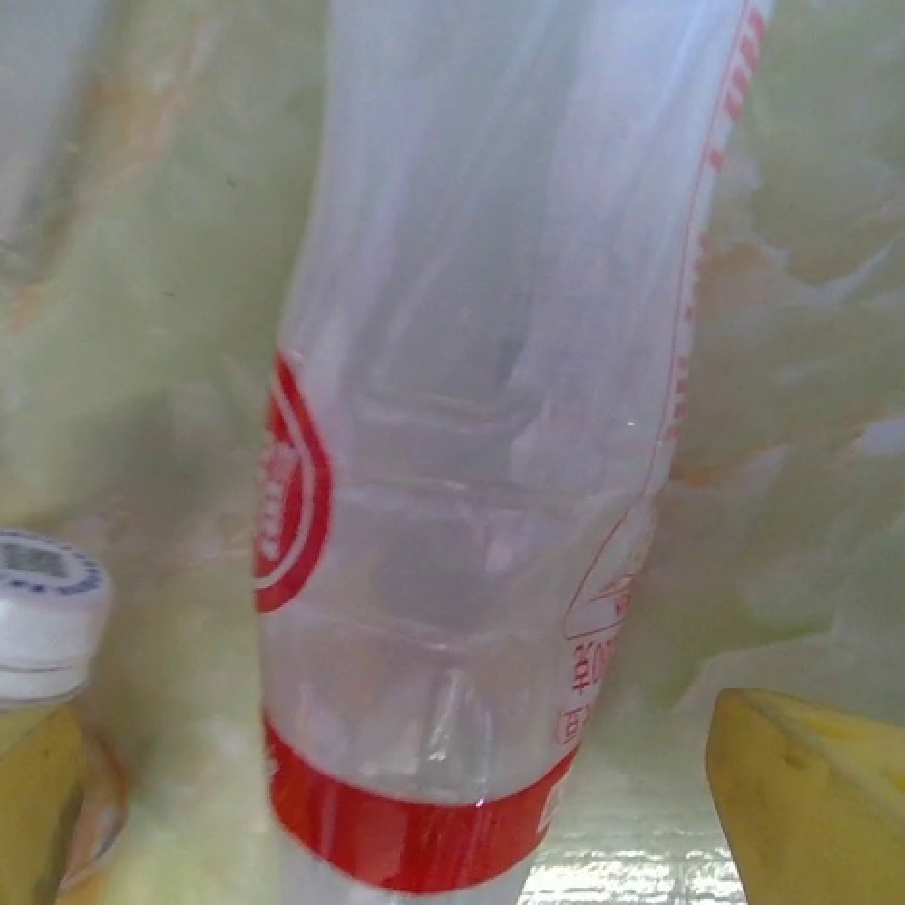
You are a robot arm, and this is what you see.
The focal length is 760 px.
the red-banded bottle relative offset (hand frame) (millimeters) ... 9 to the right; 39 up; 7 forward
